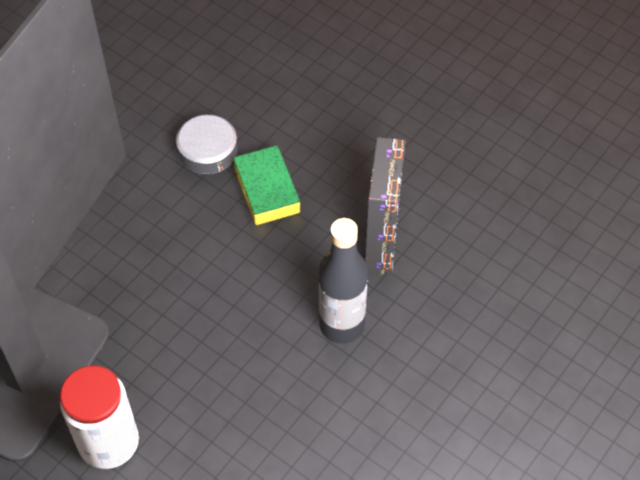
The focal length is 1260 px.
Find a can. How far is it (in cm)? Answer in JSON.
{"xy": [207, 144], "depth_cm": 177.8}
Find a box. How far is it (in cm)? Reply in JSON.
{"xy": [384, 205], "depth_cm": 156.2}
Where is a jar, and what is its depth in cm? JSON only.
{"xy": [99, 416], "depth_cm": 143.9}
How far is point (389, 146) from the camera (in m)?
1.595
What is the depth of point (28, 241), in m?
1.515
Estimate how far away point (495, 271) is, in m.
1.707
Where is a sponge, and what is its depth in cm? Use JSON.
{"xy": [266, 185], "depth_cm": 174.6}
